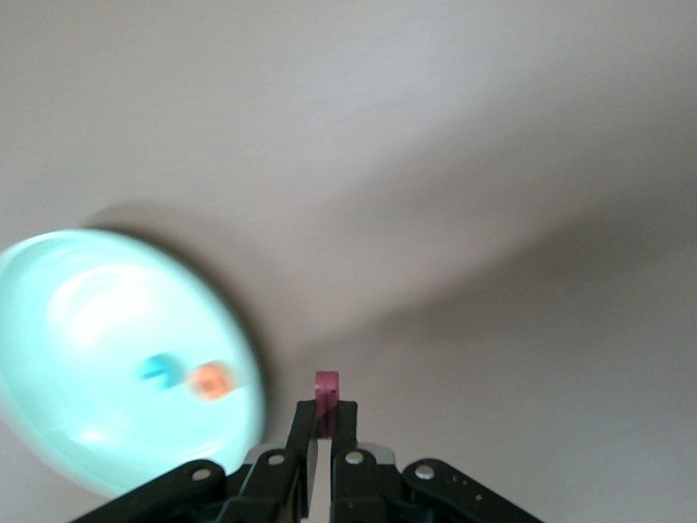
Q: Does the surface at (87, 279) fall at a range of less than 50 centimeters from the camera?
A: Yes
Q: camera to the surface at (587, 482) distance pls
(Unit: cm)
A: 24.2
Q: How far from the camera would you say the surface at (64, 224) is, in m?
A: 0.262
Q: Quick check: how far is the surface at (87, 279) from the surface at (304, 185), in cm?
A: 15.5
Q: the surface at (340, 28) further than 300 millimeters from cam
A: No
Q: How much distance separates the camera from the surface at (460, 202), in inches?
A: 8.2
